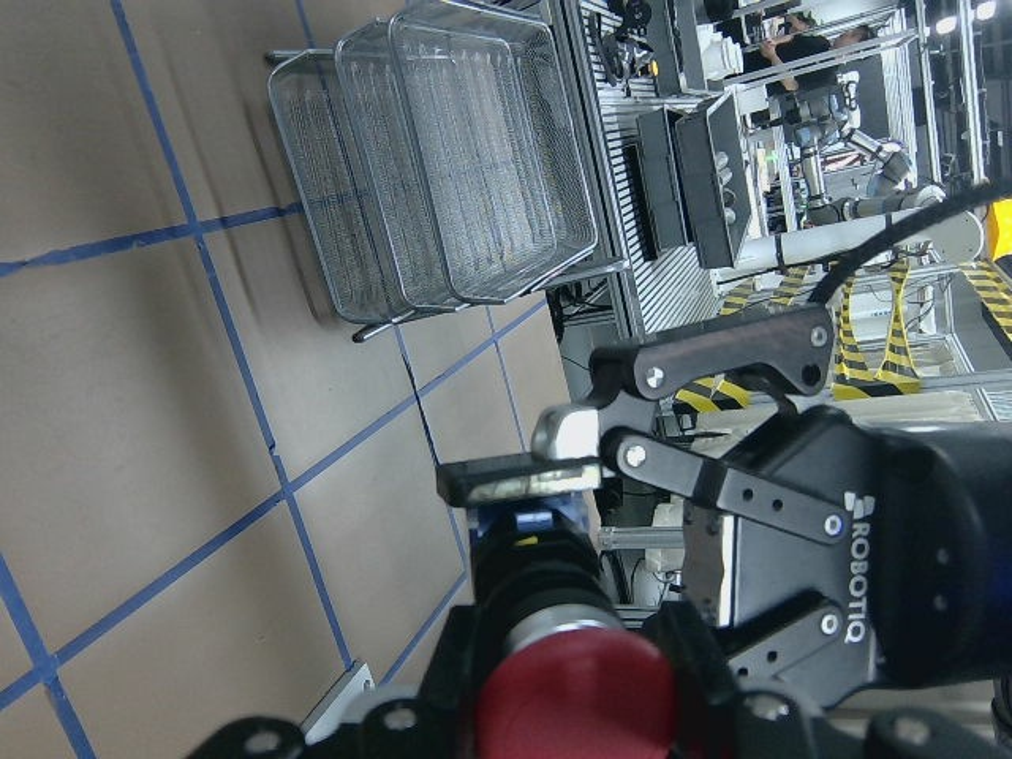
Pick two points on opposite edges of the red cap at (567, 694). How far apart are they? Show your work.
Actual span ≈ 3.5 cm
Endpoints: (481, 694), (675, 694)
Span in the image = 675 − 481 = 194 px
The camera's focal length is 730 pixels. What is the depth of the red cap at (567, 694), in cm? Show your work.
Depth = focal length × actual span / span in the image = 730 × 3.5 / 194 = 13.2 cm
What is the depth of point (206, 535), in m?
0.579
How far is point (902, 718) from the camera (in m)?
0.106
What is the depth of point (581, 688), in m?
0.127
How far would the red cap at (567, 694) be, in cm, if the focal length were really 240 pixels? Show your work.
Depth = focal length × actual span / span in the image = 240 × 3.5 / 194 = 4.3 cm
